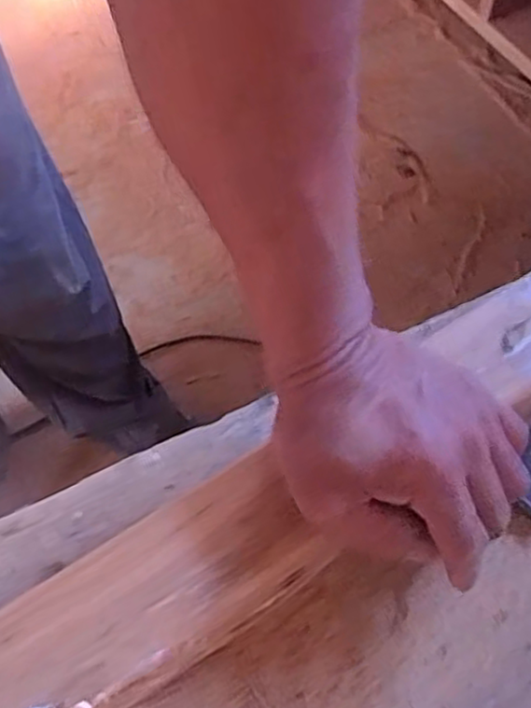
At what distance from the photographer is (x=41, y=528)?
1.283 feet

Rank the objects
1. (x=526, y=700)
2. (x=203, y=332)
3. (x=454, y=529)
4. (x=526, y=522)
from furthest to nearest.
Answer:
(x=203, y=332) > (x=526, y=522) > (x=526, y=700) > (x=454, y=529)

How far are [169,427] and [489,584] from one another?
2.465 ft

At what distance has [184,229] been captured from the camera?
1342 mm

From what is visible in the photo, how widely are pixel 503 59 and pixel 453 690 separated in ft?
5.435

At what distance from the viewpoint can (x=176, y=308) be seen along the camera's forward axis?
4.239ft

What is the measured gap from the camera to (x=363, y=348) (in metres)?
0.329

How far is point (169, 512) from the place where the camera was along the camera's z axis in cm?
34.7

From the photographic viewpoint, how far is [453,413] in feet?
1.023

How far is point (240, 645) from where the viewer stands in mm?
354

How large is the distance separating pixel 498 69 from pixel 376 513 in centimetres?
164.0

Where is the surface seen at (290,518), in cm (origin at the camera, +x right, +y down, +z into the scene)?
(1.2, 7.5, 32.5)

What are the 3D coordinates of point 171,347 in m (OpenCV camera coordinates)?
(-0.165, -0.013, 1.250)

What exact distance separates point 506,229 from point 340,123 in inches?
51.87

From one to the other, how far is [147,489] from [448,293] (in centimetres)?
102.0

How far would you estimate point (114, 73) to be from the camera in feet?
4.962

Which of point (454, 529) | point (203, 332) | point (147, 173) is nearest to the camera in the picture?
point (454, 529)

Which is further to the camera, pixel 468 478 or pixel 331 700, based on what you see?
pixel 331 700

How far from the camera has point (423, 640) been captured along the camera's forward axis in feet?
1.167

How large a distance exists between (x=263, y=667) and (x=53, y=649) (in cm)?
10.1

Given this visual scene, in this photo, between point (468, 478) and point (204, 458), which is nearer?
point (468, 478)

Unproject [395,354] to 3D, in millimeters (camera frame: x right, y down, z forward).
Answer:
(64, 0, 337)
